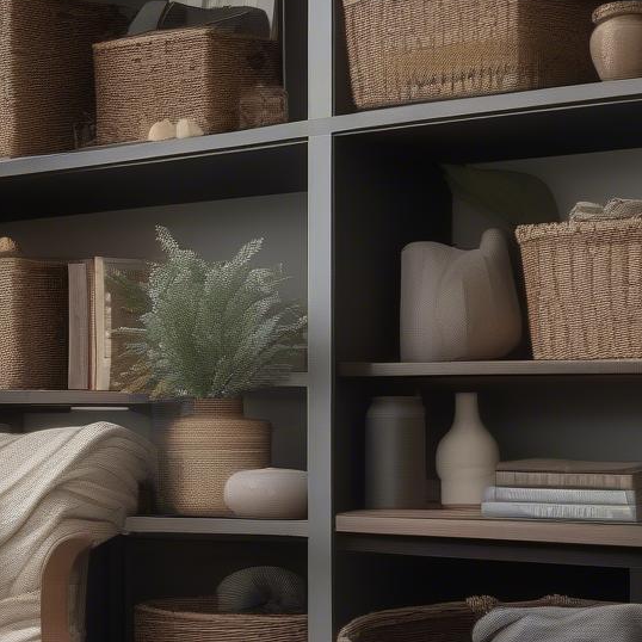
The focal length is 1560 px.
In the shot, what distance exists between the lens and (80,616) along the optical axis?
283 centimetres

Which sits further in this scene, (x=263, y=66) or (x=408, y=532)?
(x=263, y=66)

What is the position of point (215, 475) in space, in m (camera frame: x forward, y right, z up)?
(2.91, -0.20, -0.29)

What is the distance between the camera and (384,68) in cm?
279

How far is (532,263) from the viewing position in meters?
2.68

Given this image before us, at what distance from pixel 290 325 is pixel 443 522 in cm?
57

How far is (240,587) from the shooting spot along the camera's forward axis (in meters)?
2.89

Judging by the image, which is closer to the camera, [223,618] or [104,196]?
[223,618]

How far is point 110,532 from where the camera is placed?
288cm

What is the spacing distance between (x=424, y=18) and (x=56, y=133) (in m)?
0.99

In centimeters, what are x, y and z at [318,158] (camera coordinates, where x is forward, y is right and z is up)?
(283, -1, 29)

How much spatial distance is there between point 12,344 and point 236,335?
24.7 inches

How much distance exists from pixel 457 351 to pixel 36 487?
0.80 m

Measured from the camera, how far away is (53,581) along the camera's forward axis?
8.24 feet

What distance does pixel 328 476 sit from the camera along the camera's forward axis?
2.75m

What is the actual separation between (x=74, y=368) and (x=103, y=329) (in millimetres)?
110

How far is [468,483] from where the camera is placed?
2.88m

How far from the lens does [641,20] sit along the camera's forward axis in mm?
2605

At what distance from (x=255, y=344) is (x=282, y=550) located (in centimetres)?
62

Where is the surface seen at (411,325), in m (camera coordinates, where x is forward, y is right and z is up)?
(2.86, 0.16, -0.01)

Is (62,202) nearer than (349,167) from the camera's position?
No
